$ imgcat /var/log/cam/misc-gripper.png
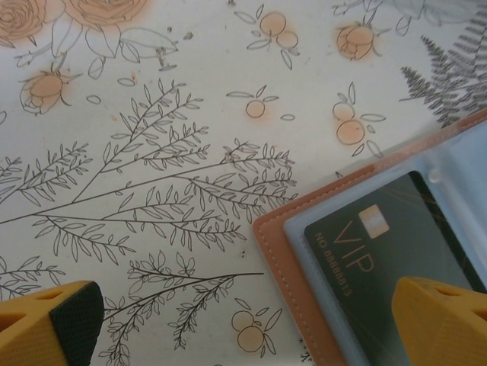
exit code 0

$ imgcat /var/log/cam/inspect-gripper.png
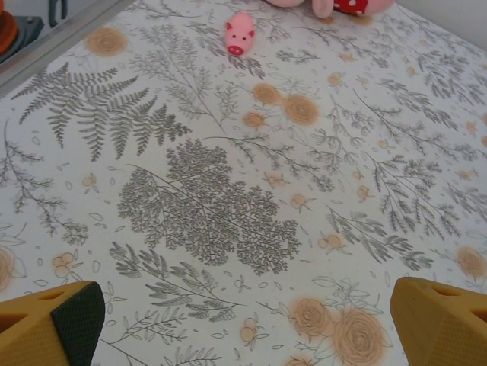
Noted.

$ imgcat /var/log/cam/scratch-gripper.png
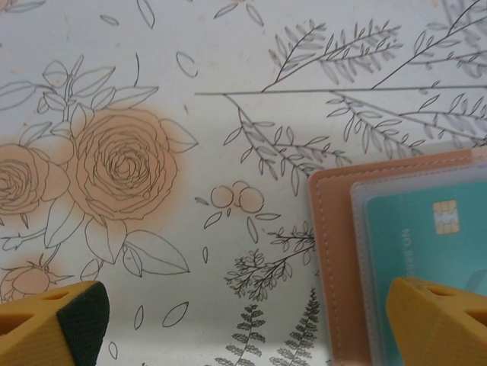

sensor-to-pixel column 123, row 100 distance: 109 millimetres
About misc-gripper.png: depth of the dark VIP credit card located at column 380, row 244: 113 millimetres
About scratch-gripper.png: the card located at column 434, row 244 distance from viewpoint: 101 millimetres
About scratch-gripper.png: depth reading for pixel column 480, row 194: 102 millimetres
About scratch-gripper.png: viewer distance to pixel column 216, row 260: 109 millimetres
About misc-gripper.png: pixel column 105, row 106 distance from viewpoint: 128 millimetres
